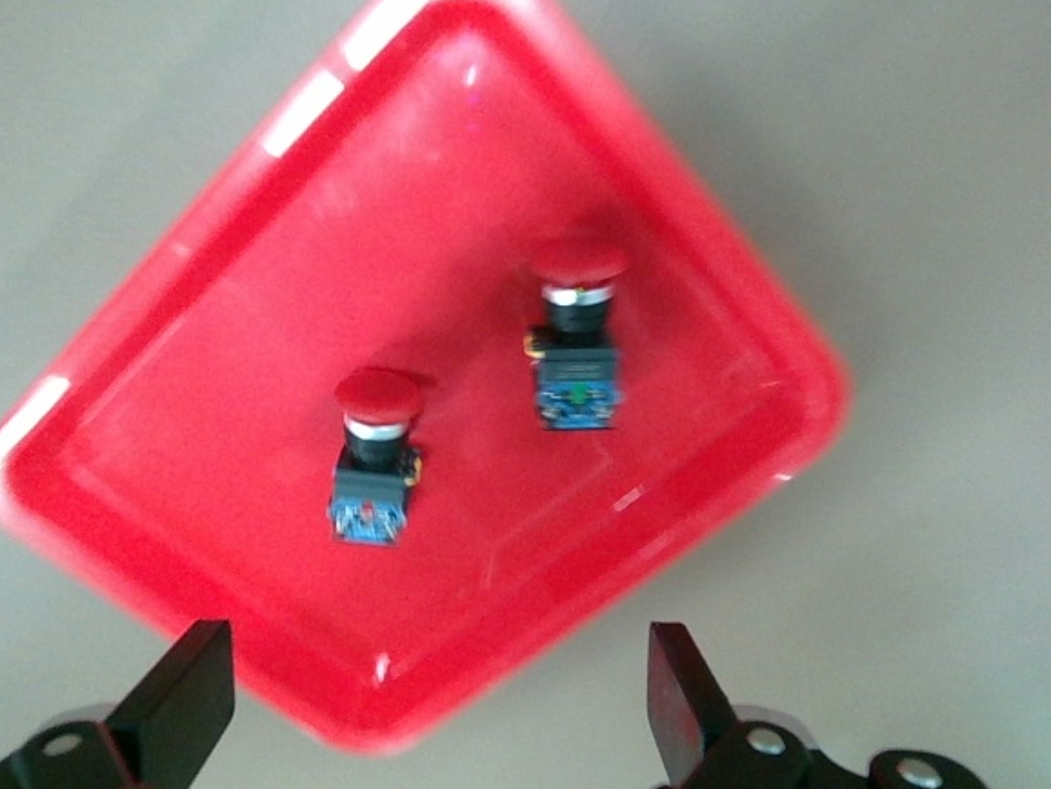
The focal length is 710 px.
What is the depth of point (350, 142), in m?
0.28
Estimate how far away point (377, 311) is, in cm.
31.3
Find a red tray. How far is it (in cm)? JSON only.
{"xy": [230, 346], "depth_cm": 31.9}
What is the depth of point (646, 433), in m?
0.34
